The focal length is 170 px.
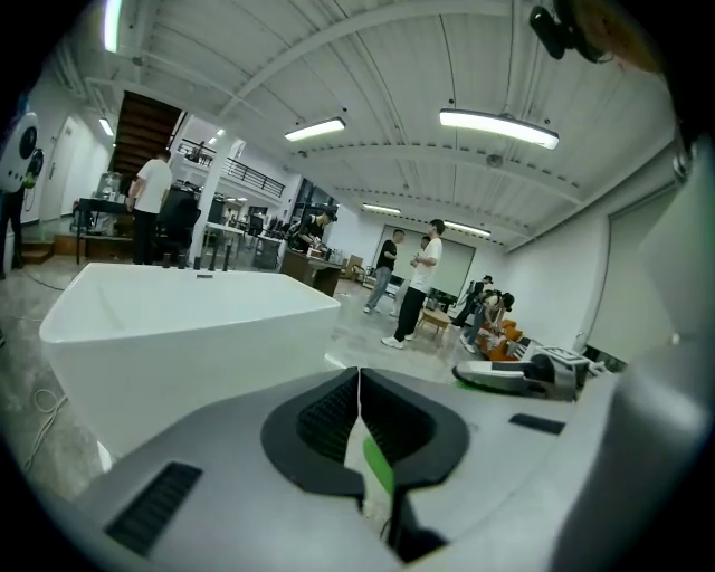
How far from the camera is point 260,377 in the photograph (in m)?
0.74

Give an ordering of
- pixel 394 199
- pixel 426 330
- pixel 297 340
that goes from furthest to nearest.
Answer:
pixel 394 199, pixel 426 330, pixel 297 340

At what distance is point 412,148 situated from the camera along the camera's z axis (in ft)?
7.06

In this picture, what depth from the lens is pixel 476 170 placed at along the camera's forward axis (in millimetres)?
2089

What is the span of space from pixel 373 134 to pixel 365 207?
9.332 ft

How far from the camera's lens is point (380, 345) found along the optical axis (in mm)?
2041

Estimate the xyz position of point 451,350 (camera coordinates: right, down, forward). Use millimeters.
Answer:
(1640, 1122, 2573)

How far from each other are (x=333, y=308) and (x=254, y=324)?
0.57 m

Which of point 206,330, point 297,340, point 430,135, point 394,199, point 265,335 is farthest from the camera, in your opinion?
point 394,199

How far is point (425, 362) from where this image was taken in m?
1.94

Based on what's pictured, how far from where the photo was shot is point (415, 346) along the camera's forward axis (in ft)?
7.64

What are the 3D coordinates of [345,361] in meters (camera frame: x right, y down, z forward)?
(-0.099, 0.720, 1.507)

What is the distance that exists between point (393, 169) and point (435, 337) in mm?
3486

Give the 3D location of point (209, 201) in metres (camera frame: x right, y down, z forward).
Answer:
(-2.704, -1.540, 2.343)

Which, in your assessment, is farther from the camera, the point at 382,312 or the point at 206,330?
the point at 382,312

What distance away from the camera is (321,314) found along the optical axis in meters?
1.04

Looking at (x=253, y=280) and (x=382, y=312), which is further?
(x=382, y=312)

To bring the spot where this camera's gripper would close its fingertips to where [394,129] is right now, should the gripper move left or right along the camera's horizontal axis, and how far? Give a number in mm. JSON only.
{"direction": "right", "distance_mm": 556}

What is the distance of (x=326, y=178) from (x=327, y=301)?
4558 mm

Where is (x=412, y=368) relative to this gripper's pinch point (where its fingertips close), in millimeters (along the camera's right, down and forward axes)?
(622, 877, 1616)

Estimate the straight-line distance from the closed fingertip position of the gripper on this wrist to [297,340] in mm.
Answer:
912

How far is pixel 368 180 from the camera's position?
12.868ft

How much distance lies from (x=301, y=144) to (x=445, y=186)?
3179mm

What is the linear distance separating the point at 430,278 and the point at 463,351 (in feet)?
5.71

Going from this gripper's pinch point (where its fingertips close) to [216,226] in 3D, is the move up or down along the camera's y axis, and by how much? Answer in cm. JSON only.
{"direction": "up", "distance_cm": 117.7}

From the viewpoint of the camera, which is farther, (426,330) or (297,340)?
(426,330)

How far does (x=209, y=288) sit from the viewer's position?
731mm
